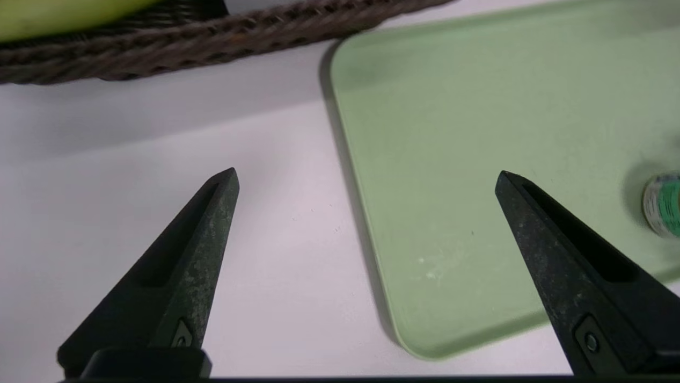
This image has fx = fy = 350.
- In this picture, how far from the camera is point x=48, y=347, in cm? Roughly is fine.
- Seen from the camera, point x=48, y=347 lies at a depth of 24 cm.
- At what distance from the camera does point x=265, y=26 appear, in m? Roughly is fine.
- The camera is separated from point x=265, y=26 by 0.18 m.
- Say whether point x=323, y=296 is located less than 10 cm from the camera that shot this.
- No.
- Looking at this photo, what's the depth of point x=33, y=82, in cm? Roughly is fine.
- The range from the camera to point x=33, y=82 is 17 cm.
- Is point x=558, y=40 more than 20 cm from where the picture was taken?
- Yes.
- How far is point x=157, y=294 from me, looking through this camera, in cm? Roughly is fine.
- Point x=157, y=294 appears at a camera distance of 7 cm.
